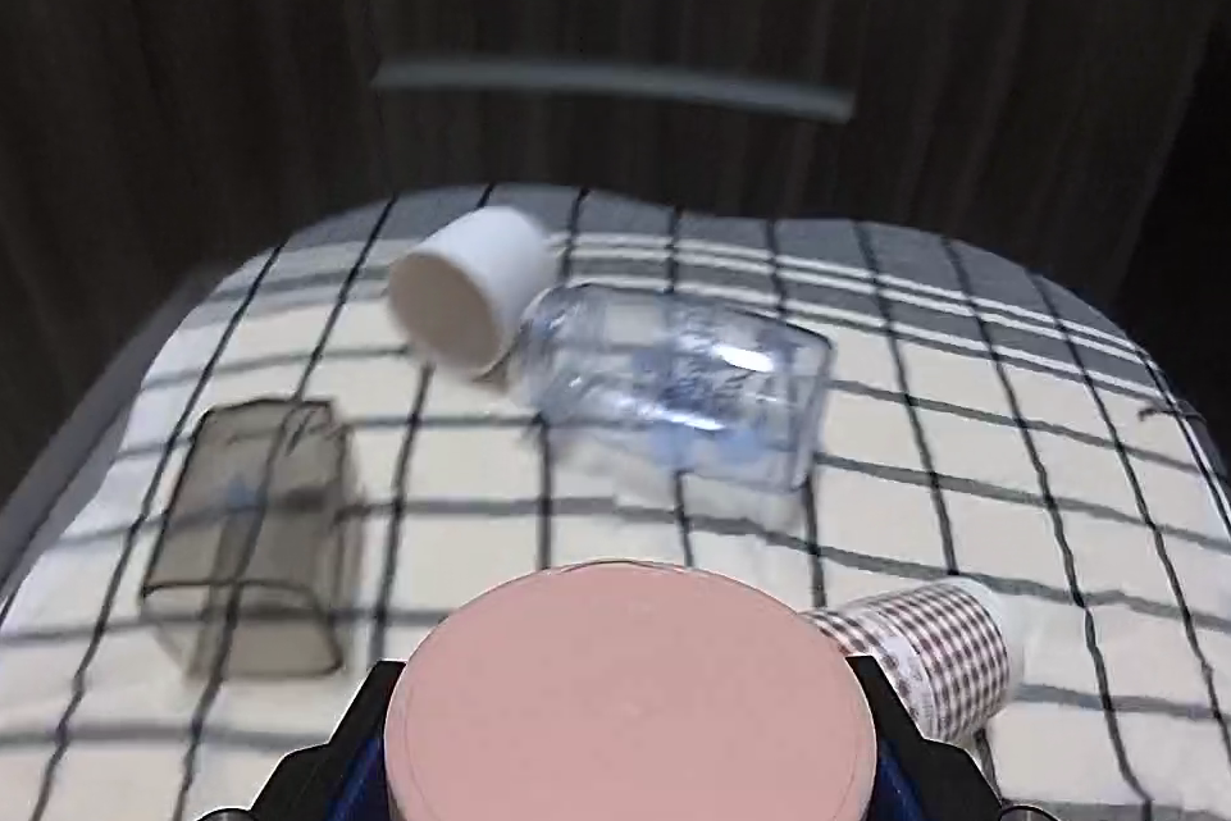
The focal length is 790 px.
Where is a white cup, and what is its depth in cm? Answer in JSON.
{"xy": [459, 293], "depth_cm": 34.4}
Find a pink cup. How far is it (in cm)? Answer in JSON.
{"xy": [629, 762], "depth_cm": 8.3}
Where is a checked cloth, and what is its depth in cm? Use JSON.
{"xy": [1007, 443], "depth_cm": 36.0}
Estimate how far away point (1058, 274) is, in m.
0.928
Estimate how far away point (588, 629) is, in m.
0.100
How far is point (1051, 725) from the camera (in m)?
0.256
